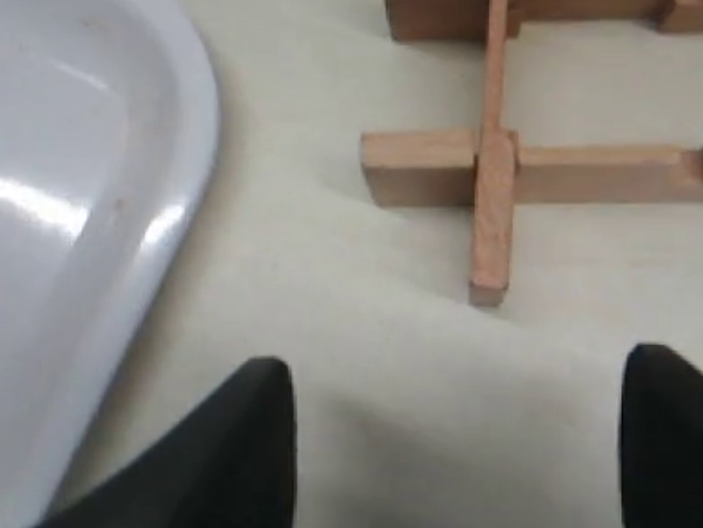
In the depth comparison of the spot at pixel (290, 62) and the spot at pixel (211, 414), the closer one is the spot at pixel (211, 414).
As far as I can tell, the spot at pixel (122, 412) is 16.3cm from the camera.
The camera is separated from the spot at pixel (174, 209) by 16.0cm.
